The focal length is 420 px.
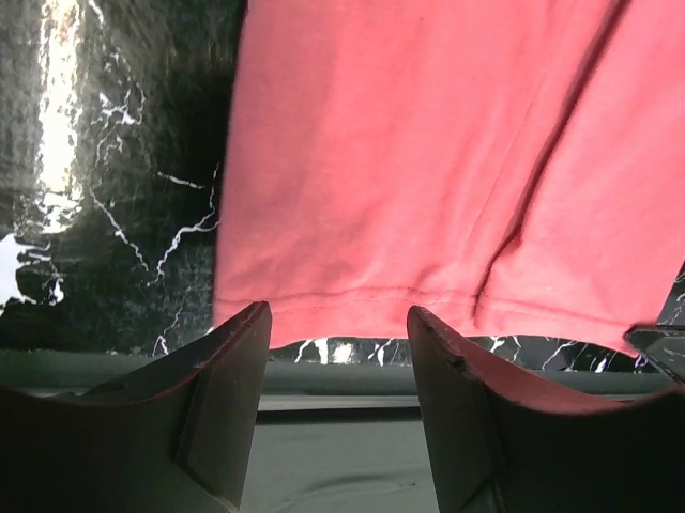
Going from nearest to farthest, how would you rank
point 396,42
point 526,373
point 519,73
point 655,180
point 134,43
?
1. point 526,373
2. point 134,43
3. point 396,42
4. point 519,73
5. point 655,180

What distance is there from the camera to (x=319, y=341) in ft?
0.676

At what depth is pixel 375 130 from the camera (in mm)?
160

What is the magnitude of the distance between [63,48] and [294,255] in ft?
0.332

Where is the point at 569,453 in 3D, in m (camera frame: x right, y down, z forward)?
(0.027, 0.024, 0.050)

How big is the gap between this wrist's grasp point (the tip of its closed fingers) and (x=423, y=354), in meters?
0.036

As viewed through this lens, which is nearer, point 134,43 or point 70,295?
point 134,43

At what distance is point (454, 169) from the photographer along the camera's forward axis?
179 millimetres

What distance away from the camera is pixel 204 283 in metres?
0.170

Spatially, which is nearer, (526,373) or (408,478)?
(526,373)

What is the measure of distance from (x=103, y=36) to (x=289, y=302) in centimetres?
11.6

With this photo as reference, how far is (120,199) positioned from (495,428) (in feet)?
0.449

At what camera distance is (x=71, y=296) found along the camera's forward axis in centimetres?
15.5

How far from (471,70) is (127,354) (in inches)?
7.12

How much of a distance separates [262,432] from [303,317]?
0.078 metres

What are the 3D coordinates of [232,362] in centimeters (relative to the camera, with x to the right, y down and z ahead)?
(-2.7, 2.5, 10.1)

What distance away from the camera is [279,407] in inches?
8.71

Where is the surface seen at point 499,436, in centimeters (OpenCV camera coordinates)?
(2.5, 2.8, 6.6)

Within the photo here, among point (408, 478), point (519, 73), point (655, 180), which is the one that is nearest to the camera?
point (519, 73)

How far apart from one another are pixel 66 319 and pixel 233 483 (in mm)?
101

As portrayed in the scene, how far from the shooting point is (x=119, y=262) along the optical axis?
154 mm

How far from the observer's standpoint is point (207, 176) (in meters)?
0.150

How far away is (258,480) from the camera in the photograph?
0.238 meters

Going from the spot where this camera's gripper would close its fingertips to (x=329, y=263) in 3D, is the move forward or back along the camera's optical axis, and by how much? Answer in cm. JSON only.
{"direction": "forward", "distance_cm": 3.1}

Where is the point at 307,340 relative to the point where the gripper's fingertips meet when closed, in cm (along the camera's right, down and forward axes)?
(-1.6, 2.0, 5.4)

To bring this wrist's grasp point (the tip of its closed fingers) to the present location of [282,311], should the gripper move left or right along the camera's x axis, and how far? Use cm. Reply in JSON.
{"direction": "left", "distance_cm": 2.6}

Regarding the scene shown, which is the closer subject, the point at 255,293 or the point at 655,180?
the point at 255,293
